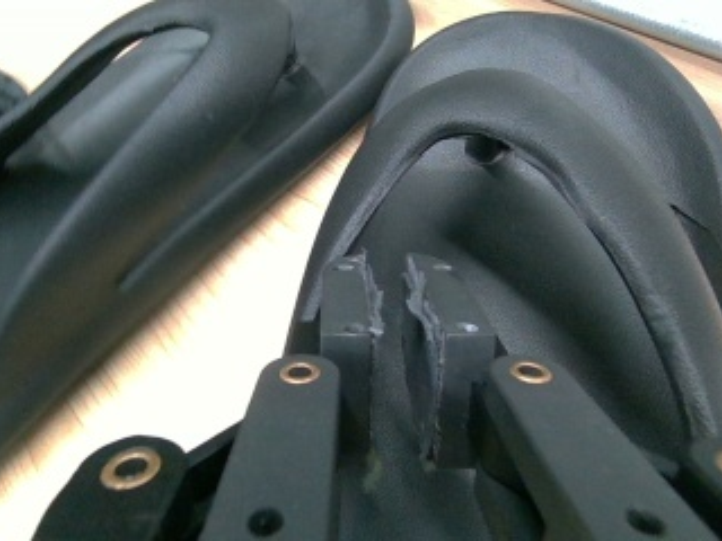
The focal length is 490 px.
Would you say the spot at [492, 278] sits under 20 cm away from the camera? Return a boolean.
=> True
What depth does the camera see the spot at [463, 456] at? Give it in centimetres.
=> Depth: 8.3 cm.
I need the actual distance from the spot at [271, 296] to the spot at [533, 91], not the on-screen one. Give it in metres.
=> roughly 0.107 m
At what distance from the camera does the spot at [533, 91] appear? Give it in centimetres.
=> 11.5 cm or so.
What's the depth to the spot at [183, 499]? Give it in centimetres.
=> About 5.6 cm.
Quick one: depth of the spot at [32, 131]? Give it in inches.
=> Close to 7.1 in.
